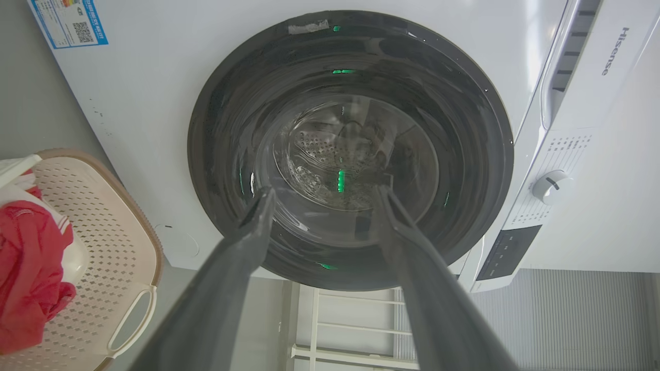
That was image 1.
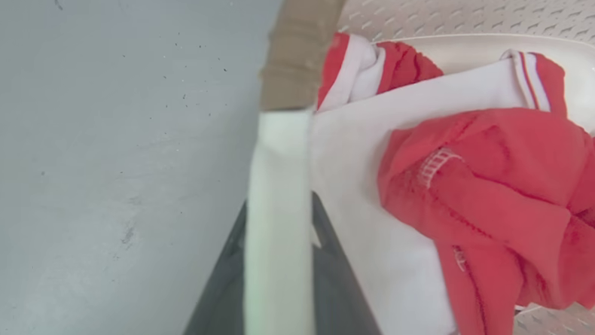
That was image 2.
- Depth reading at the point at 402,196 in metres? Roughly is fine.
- 0.16 m
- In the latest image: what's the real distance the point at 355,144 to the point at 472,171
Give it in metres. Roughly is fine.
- 0.05 m
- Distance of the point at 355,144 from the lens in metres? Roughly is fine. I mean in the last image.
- 0.18 m
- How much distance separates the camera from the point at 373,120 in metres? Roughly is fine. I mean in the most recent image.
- 0.18 m
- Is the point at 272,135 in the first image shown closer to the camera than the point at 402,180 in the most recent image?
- no
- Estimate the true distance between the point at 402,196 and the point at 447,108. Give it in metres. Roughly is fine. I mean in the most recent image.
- 0.05 m
